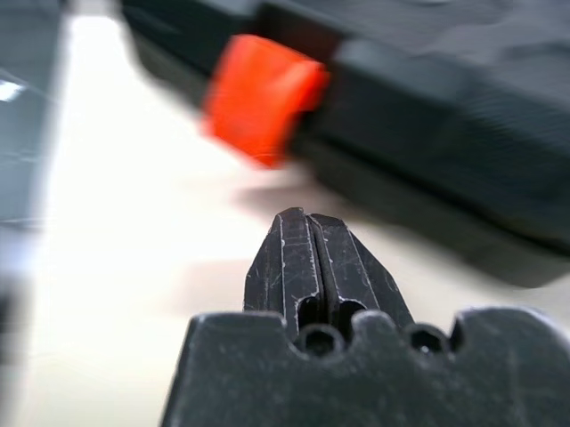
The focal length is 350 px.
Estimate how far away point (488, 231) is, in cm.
10.8
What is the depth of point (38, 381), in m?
0.086
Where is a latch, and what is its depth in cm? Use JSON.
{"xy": [259, 95], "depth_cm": 11.5}
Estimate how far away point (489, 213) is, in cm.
10.8
